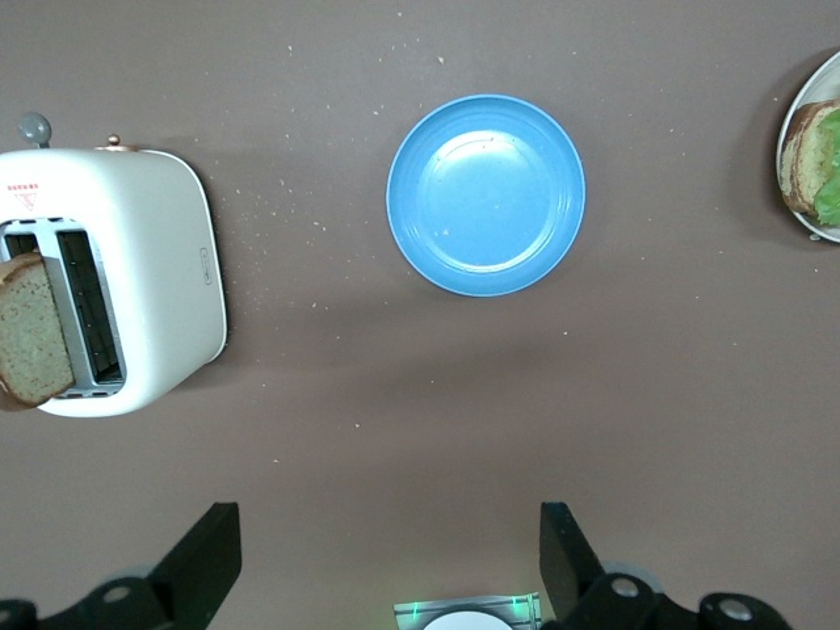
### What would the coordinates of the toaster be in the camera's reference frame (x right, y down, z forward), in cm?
(-24.0, -8.1, 39.2)

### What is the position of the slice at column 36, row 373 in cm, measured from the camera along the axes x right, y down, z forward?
(-29.8, 4.1, 38.6)

